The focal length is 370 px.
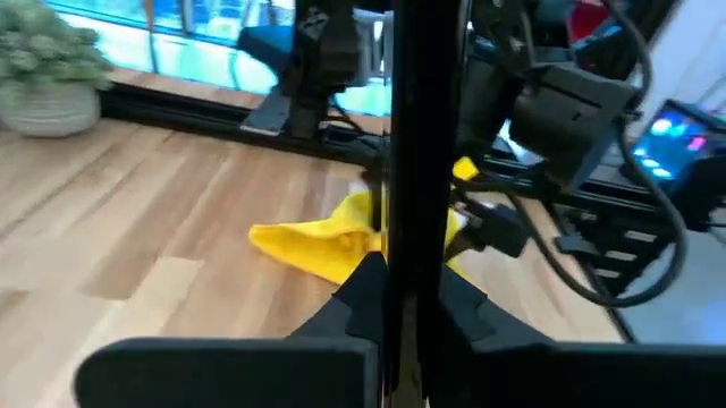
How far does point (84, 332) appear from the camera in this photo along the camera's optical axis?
258mm

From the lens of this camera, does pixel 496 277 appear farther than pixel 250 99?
No

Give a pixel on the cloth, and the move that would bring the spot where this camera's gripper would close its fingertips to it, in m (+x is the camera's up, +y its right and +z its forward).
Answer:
[323, 244], offset (-0.014, -0.049, 0.227)

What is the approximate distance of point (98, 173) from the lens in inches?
15.18

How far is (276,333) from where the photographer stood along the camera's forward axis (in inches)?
11.48

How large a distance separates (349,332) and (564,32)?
306 millimetres

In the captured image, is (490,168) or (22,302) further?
(490,168)

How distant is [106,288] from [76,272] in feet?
0.100

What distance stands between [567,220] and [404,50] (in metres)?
0.582

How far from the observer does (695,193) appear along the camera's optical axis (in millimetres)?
552

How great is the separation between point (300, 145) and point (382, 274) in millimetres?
418

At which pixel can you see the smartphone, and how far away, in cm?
(418, 136), 6.4 cm

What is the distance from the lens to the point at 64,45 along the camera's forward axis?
361 mm

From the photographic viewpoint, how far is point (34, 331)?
0.252m

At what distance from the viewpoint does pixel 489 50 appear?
26.9 cm

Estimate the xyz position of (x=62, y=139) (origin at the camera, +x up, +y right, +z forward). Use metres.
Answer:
(0.079, -0.350, 0.419)

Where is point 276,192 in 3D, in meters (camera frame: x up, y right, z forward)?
(0.018, -0.104, 0.422)

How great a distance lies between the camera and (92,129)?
444 millimetres

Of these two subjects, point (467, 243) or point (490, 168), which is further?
point (490, 168)
